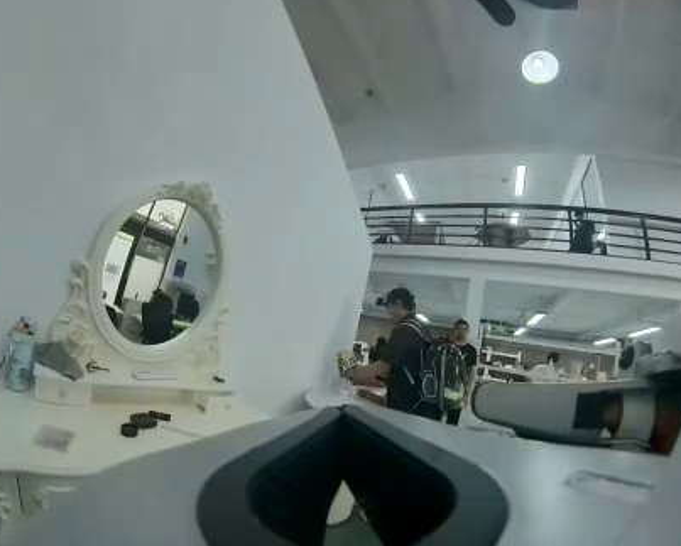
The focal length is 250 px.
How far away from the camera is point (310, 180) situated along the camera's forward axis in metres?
1.557

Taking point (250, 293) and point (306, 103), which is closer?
point (250, 293)

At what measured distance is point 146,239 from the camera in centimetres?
81.8

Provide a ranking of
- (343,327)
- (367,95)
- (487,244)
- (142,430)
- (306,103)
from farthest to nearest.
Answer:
(367,95) → (487,244) → (343,327) → (306,103) → (142,430)

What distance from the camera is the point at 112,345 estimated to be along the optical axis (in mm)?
676

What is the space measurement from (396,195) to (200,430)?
5.993 meters

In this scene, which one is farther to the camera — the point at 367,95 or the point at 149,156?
the point at 367,95

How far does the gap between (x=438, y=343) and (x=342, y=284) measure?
0.859 m

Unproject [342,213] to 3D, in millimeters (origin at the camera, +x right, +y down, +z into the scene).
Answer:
(14, -454, 1934)

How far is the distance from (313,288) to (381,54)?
4601 millimetres

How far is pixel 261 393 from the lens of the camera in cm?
131.7

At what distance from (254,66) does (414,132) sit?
4498mm

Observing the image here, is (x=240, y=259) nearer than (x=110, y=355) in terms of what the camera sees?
No

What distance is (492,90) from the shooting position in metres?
3.636

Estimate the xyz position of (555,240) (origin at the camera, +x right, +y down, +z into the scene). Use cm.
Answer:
(343.3, -54.5, 341.4)

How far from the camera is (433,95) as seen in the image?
4082 mm

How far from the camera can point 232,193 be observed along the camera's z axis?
1079 millimetres

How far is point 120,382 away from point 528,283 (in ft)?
14.101

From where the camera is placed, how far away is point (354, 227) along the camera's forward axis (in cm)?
211.6

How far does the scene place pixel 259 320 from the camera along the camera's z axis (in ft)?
4.206

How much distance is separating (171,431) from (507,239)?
182.51 inches

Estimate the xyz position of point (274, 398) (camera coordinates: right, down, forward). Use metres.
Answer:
(-0.395, 0.751, 1.406)

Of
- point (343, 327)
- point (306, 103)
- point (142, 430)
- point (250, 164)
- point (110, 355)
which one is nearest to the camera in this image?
point (142, 430)
